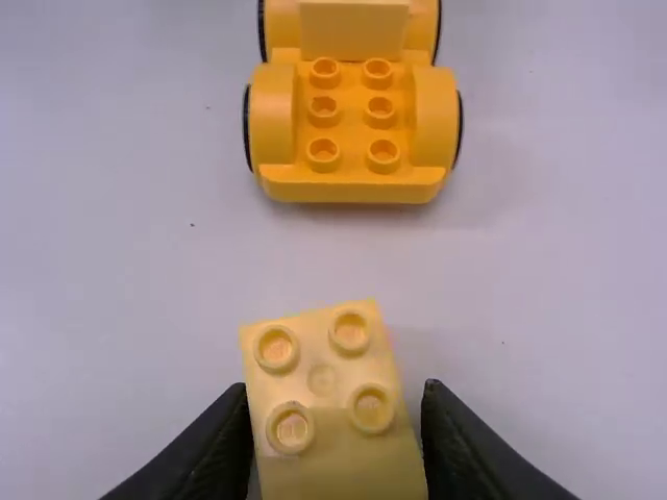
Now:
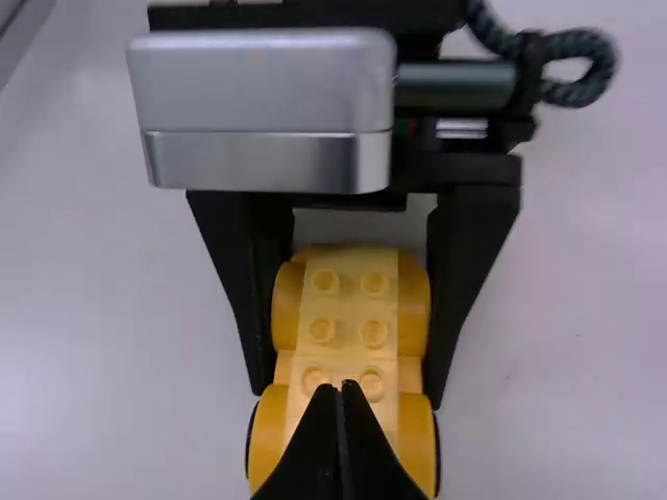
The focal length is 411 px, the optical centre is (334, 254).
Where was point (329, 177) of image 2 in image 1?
moved
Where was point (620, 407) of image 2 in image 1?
[566, 127]
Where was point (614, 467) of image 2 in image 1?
[560, 172]
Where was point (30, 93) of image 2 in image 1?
out of view
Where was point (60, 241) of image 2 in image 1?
out of view
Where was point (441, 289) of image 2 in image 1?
moved
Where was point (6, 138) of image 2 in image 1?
out of view
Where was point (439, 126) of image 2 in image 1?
out of view
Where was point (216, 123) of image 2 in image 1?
out of view
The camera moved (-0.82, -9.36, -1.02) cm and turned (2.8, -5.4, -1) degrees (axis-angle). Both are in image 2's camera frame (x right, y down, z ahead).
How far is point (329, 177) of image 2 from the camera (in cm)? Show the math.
In image 1: it moved, so can't triangulate
Depth by eye ≈ 8.3 cm
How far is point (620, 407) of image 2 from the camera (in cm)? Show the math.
In image 1: (566, 127)
Lens distortion: small
Without the rotation = (566, 127) rotated by (-2.8, 5.4, 1) degrees = (618, 146)
Parallax in y = 146 - 407 = -261 px
Pixels from centre = 146 - 254 = -108 px
Depth = (focal length × move down - pixels from centre × move ahead) / parallax = (411 × (-9.36) - (-108) × (-1.02)) / (-261) = (-3846.96 - 110.16) / (-261) = -3957.12 / (-261) = 15.2 cm
